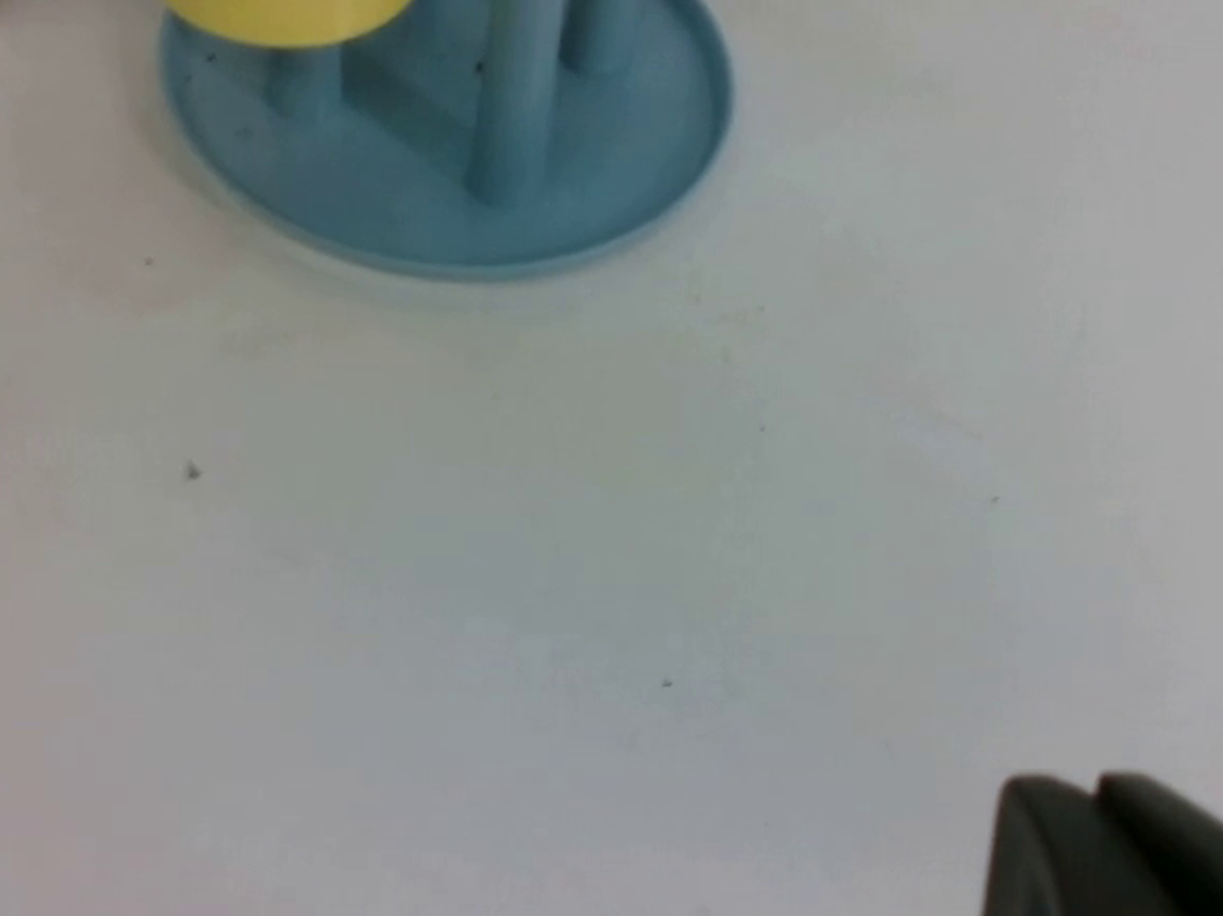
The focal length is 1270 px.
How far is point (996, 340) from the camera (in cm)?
40.8
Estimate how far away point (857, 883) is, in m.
0.312
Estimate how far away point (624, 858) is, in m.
0.306
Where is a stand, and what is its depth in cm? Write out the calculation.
Pixel: (447, 184)
Endpoints: (186, 135), (723, 135)
Span in the image = 723 - 186 = 537 px
Real span ≈ 17.2 cm
Depth = focal length × real span / span in the image = 1270 × 17.2 / 537 = 40.7 cm
